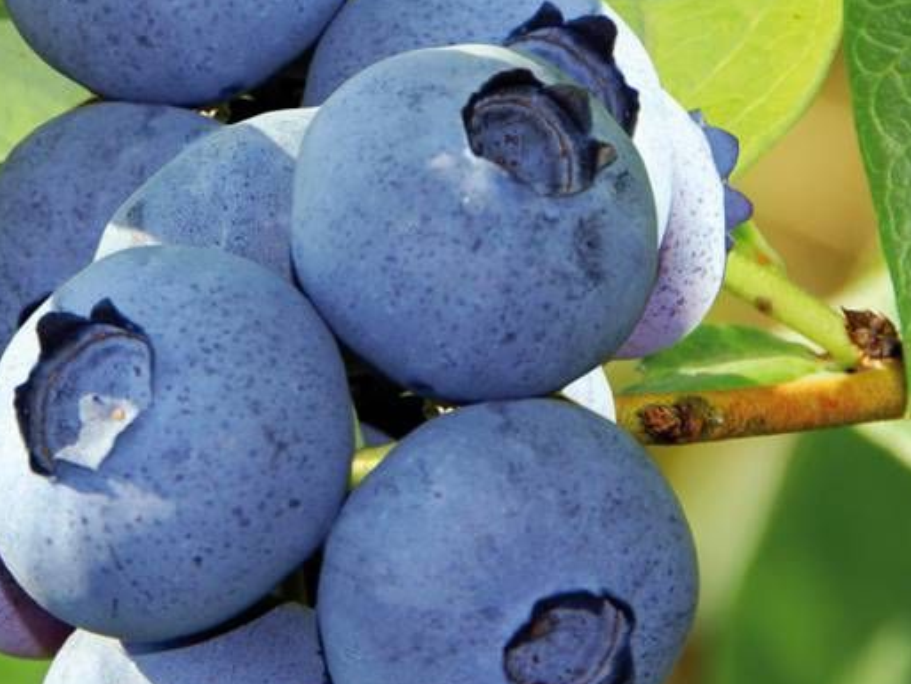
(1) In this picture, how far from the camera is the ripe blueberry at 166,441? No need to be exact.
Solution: 12 centimetres.
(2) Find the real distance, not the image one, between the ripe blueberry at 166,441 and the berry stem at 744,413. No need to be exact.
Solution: 3 centimetres.
